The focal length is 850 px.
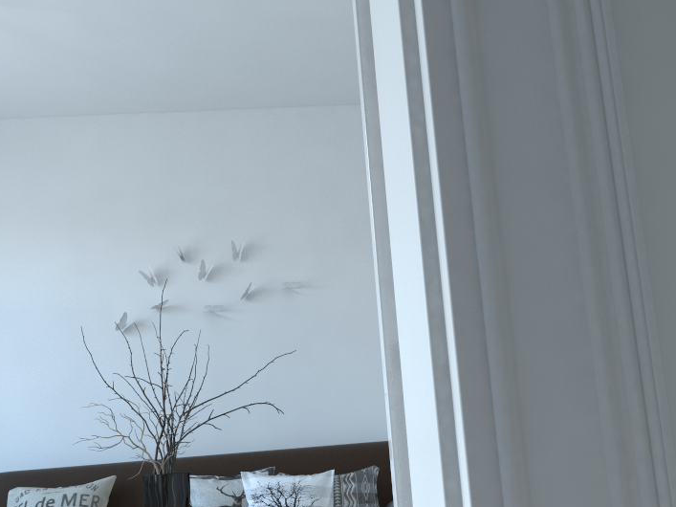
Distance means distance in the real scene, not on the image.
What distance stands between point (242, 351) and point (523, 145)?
4.08 m

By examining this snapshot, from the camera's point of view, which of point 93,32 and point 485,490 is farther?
point 93,32

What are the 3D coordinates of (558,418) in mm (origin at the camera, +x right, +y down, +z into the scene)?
(183, 136, 689)

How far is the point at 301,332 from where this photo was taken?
475 centimetres

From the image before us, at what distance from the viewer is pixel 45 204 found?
15.9ft

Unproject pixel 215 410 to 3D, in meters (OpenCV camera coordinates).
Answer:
(-0.67, 0.86, 4.62)

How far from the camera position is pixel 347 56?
4.47 meters

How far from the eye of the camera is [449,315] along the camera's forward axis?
0.72 metres

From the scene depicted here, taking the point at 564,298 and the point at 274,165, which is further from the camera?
the point at 274,165

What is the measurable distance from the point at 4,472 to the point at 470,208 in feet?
13.8

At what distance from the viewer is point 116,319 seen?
472cm

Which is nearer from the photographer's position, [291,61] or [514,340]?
[514,340]

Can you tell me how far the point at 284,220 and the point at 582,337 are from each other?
423 cm

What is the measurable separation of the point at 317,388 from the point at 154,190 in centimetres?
146

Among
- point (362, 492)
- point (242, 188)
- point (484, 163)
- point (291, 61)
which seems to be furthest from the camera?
point (242, 188)

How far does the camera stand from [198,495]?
4.06 meters

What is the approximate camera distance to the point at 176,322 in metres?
4.73

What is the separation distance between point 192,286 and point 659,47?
13.5 ft

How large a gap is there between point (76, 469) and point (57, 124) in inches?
77.0

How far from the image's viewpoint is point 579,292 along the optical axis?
0.72 m

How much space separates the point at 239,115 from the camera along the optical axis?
16.5 feet

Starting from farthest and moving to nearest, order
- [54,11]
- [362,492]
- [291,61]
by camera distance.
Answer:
[291,61]
[362,492]
[54,11]

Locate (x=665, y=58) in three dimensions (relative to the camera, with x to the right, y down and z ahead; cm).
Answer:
(32, -19, 83)
